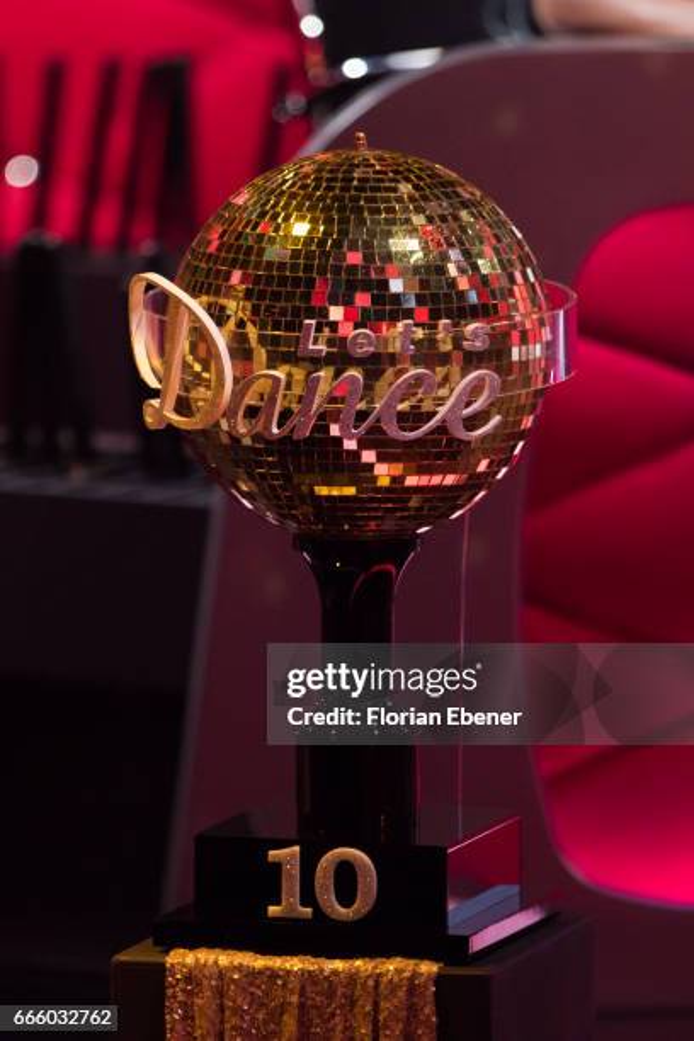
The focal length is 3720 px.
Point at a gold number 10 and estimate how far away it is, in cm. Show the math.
Position in the image: (324, 885)
Opposite edges: (281, 883), (376, 885)
Apparent size = √((376 − 281)² + (885 − 883)²) = 95 px
Actual size ≈ 5.1 cm
Distance from the camera = focal length × actual size ÷ apparent size = 3720 × 5.1 ÷ 95 = 199.7 cm
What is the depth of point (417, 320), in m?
1.917
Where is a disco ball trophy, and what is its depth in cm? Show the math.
Position in the image: (354, 455)
Opposite edges: (347, 951), (361, 135)
Apparent size = √((361 − 347)² + (951 − 135)²) = 816 px
Actual size ≈ 42.7 cm
Distance from the camera = focal length × actual size ÷ apparent size = 3720 × 42.7 ÷ 816 = 194.7 cm
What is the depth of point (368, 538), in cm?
198.2
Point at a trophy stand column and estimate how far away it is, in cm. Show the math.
Position in the image: (347, 767)
Opposite edges: (358, 540), (358, 839)
Apparent size = 839 − 540 = 299 px
Actual size ≈ 16.1 cm
Distance from the camera = focal length × actual size ÷ apparent size = 3720 × 16.1 ÷ 299 = 200.3 cm
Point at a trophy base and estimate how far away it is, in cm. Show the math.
Position in the image: (405, 887)
Opposite edges: (157, 921), (541, 907)
Apparent size = √((541 − 157)² + (921 − 907)²) = 384 px
Actual size ≈ 20.6 cm
Distance from the camera = focal length × actual size ÷ apparent size = 3720 × 20.6 ÷ 384 = 199.6 cm
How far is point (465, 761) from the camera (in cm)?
238.6
